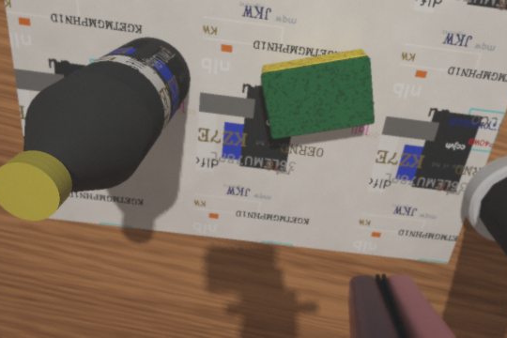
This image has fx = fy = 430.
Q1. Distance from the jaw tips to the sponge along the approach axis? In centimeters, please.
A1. 26.9

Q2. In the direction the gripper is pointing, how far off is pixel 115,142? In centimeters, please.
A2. 14.1

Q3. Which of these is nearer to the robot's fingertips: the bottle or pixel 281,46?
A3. bottle

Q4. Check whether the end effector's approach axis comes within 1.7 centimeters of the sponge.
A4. no

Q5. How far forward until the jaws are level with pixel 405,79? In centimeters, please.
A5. 30.2

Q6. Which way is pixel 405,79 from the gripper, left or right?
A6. right

